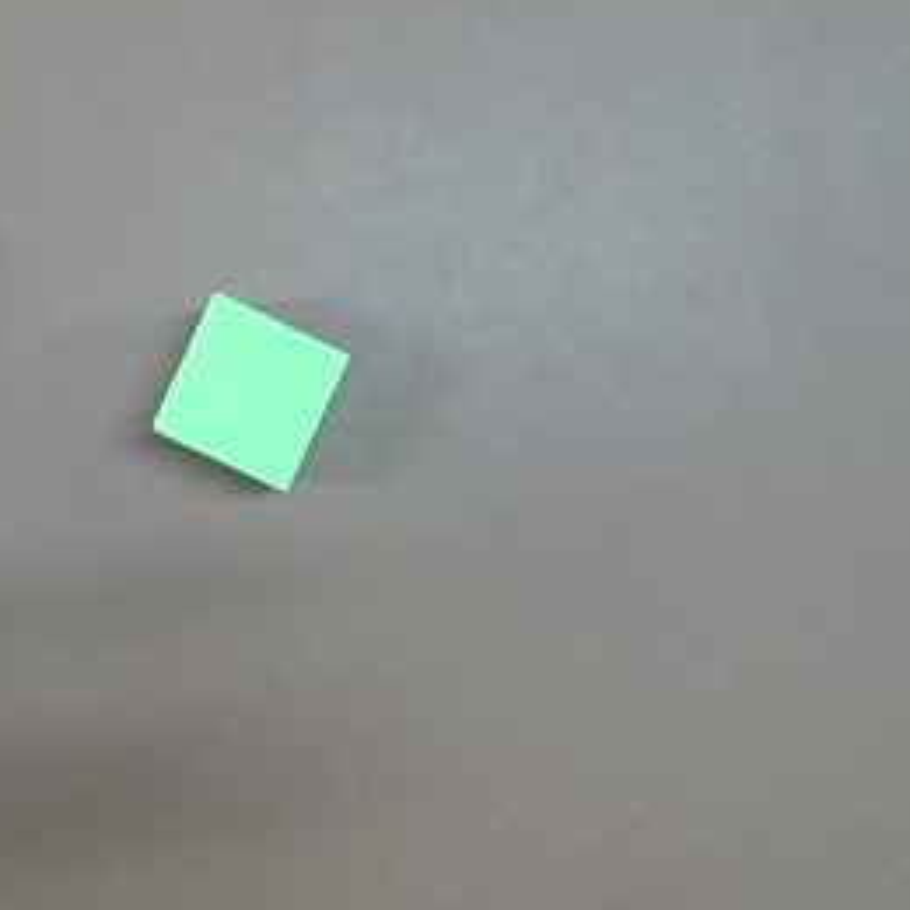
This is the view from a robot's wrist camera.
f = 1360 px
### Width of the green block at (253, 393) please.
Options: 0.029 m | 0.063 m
0.063 m

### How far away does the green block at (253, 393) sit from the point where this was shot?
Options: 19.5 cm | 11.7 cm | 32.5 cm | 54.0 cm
54.0 cm

